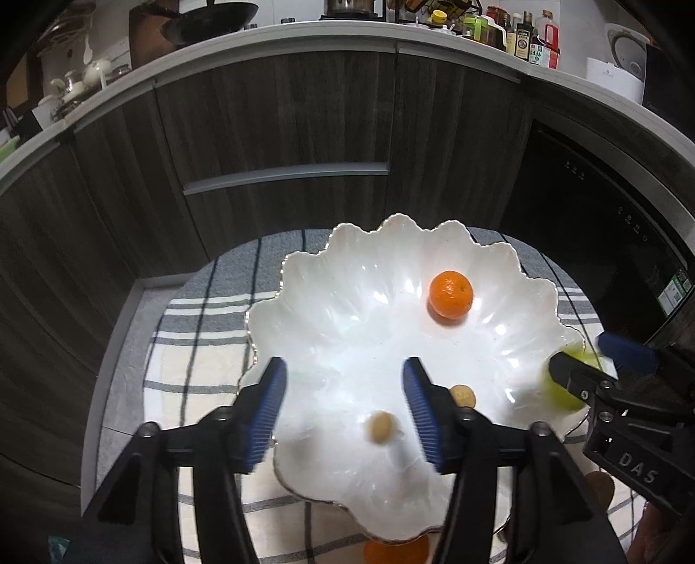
Q: camera to pixel column 435, row 438 distance pls
Answer in a sentence.
A: Its depth is about 7 cm.
Q: Pixel column 508, row 290 vs pixel column 253, row 235, which is nearer the lens? Answer in a sentence.
A: Pixel column 508, row 290 sits closer.
Q: For pixel column 182, row 283 and pixel column 354, row 168, which is farther from the camera? Answer in a sentence.
A: Pixel column 182, row 283, it's more distant.
Q: Give me the depth of pixel column 494, row 173. Tell me briefly.
A: 67 cm or so.
Q: How far away from the viewer does pixel column 200, row 196 sit? Answer in a sentence.
A: Pixel column 200, row 196 sits about 66 cm away.
Q: How distant is pixel column 435, row 438 from pixel column 253, row 235? Tell me briefly.
A: Somewhere around 82 cm.
